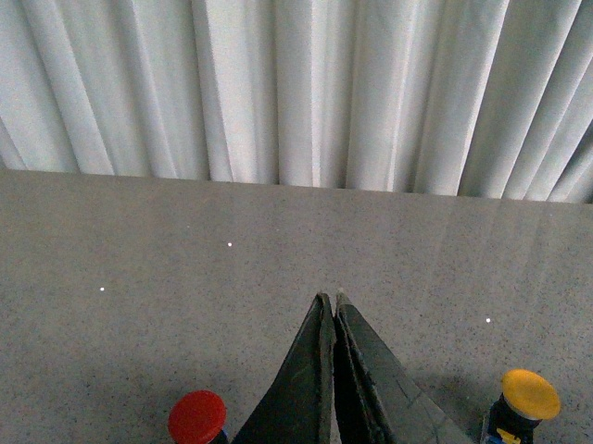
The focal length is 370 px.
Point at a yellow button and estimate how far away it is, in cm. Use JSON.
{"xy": [528, 392], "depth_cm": 26.0}
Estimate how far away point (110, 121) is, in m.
0.697
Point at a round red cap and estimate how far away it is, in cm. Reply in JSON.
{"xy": [198, 416], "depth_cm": 24.4}
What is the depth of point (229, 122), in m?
0.651
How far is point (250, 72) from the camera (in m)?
0.629
